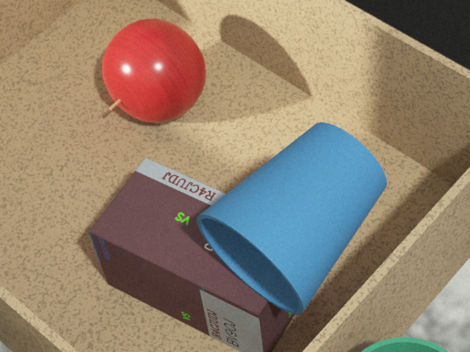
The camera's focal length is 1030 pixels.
The estimated width of the cup @ (x=295, y=215) is 6.7 centimetres.
The length of the cup @ (x=295, y=215) is about 11.2 centimetres.
The distance from the camera to the box comes out to 64.1 centimetres.
In this image, the depth of the cup @ (x=295, y=215) is roughly 56.3 centimetres.
